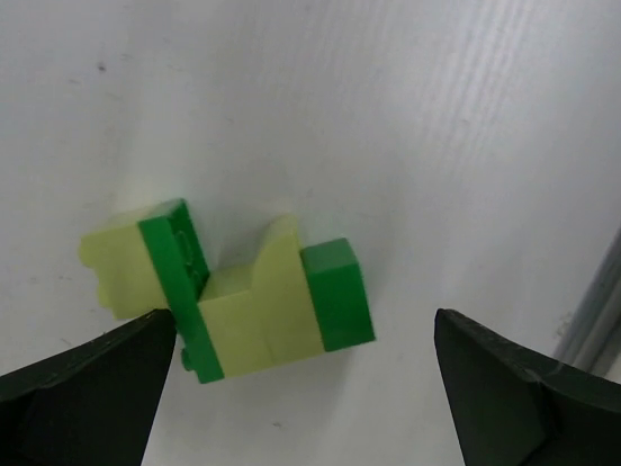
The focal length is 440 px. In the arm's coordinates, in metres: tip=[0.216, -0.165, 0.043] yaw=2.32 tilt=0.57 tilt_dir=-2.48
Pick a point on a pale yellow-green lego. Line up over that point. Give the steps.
Pale yellow-green lego: at (255, 306)
Going straight down, the gripper lands at: (300, 312)
Gap right in the picture ~ -0.015 m
Gap up in the picture ~ 0.003 m
Picture right, in the arm's axes = (cos(yaw), sin(yaw)) = (cos(2.32), sin(2.32)) = (-0.681, 0.732)
Picture up, in the arm's axes = (-sin(yaw), cos(yaw)) = (-0.732, -0.681)
Move = gap right * picture right + gap up * picture up = -0.015 * (-0.681, 0.732) + 0.003 * (-0.732, -0.681) = (0.008, -0.013) m
New position = tip + move = (0.216, -0.165) + (0.008, -0.013) = (0.224, -0.178) m
Length of the move = sqrt(0.008**2 + (-0.013)**2) = 0.015 m
Lined up before moving (within 0.02 m)? 0.015 < 0.02, so yes
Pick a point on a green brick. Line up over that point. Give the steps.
Green brick: at (331, 263)
Going straight down, the gripper lands at: (300, 312)
Gap right in the picture ~ 0.011 m
Gap up in the picture ~ 0.017 m
Picture right, in the arm's axes = (cos(yaw), sin(yaw)) = (cos(2.32), sin(2.32)) = (-0.681, 0.732)
Picture up, in the arm's axes = (-sin(yaw), cos(yaw)) = (-0.732, -0.681)
Move = gap right * picture right + gap up * picture up = 0.011 * (-0.681, 0.732) + 0.017 * (-0.732, -0.681) = (-0.020, -0.004) m
New position = tip + move = (0.216, -0.165) + (-0.020, -0.004) = (0.196, -0.169) m
Length of the move = sqrt((-0.020)**2 + (-0.004)**2) = 0.02040 m
Lined up before moving (within 0.02 m)? 0.02040 >= 0.02, so no
